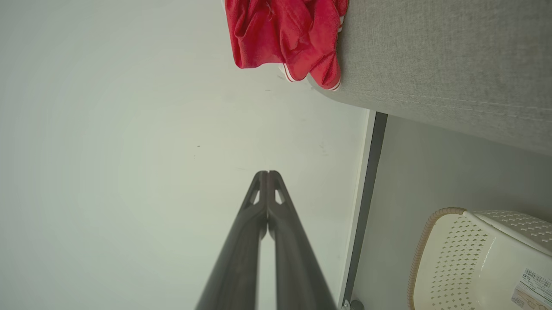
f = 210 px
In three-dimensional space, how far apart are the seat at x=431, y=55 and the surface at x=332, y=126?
The straight-line distance between the seat at x=431, y=55 and the surface at x=332, y=126 is 52.1 centimetres.
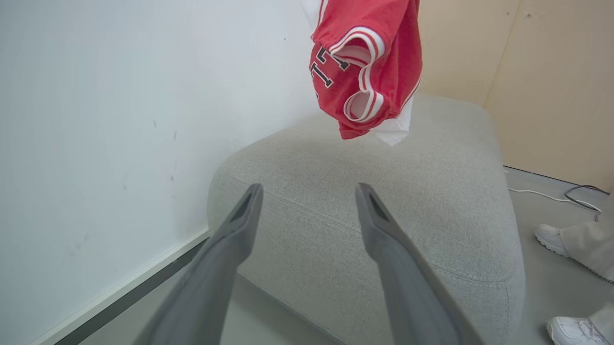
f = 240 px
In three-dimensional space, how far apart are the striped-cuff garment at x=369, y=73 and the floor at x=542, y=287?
The straight-line distance between the striped-cuff garment at x=369, y=73 and the floor at x=542, y=287 is 86.8 centimetres.
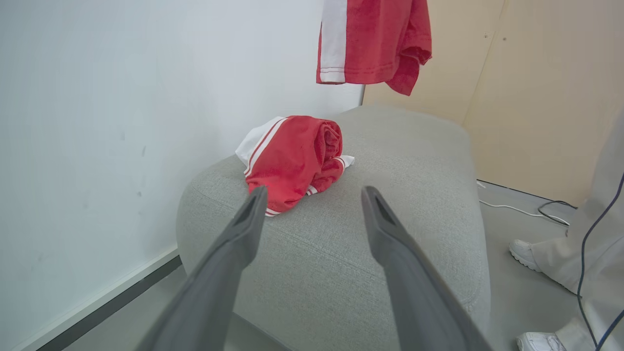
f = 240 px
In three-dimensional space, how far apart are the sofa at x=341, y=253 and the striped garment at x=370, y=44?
The straight-line distance between the sofa at x=341, y=253 and the striped garment at x=370, y=44 is 27.3 centimetres.
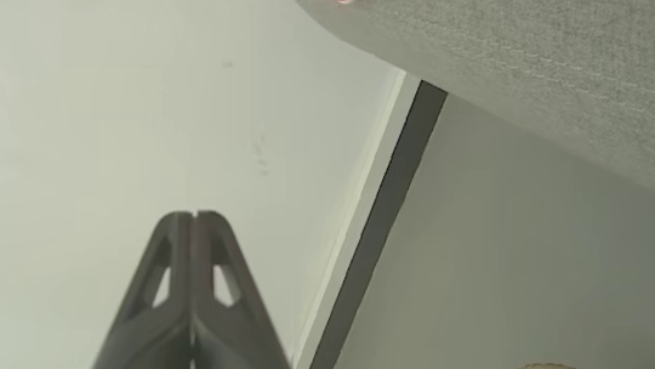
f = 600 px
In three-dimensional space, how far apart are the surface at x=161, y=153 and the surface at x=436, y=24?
The straight-line distance between the surface at x=161, y=153 and the surface at x=436, y=24 is 44.7 centimetres.
